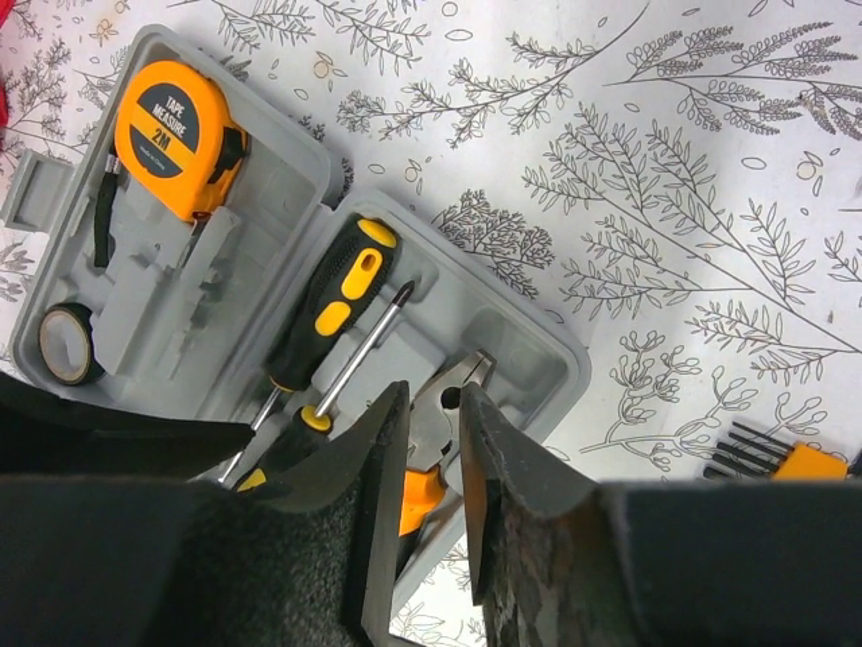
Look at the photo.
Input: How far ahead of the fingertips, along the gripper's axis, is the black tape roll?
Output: Close to 99 millimetres.
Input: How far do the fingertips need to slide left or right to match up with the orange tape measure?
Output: Probably 114 millimetres left.
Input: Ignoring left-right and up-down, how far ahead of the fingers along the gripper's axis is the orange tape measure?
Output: Still 135 millimetres.
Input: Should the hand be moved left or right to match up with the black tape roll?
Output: Left!
